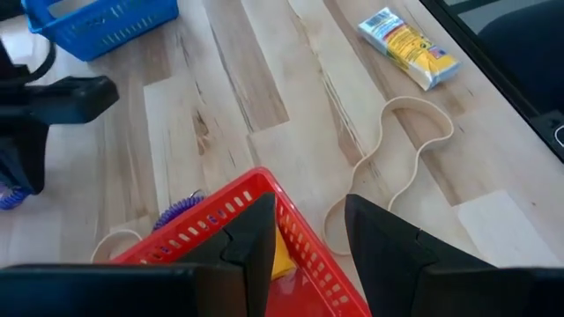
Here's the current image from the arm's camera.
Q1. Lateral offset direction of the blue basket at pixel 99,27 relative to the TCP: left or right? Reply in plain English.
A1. Left, judging by the image.

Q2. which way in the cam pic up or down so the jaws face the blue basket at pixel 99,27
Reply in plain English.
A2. Up from the camera's view.

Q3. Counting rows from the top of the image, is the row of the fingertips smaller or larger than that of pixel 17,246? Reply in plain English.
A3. The row number is smaller for the fingertips.

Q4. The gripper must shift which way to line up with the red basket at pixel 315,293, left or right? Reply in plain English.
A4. Hmm, right.

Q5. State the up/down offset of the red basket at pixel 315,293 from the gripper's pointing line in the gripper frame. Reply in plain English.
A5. Nudge it 98 mm down.

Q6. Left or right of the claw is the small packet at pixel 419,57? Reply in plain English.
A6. Right, that's it.

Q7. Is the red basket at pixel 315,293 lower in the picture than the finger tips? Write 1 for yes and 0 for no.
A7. 1.

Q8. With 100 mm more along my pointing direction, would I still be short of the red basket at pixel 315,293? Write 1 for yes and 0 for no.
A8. 0

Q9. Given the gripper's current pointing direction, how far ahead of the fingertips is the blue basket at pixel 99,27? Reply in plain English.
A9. 235 mm.

